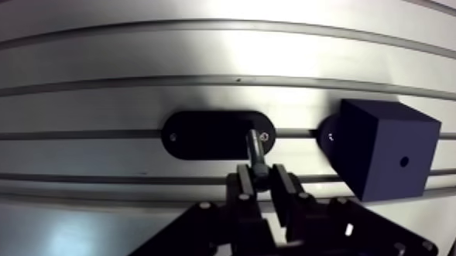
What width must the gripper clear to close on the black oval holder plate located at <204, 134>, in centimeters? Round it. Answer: around 4 cm
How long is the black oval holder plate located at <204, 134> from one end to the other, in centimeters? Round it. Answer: around 10 cm
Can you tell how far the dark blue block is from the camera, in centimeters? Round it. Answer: around 20 cm
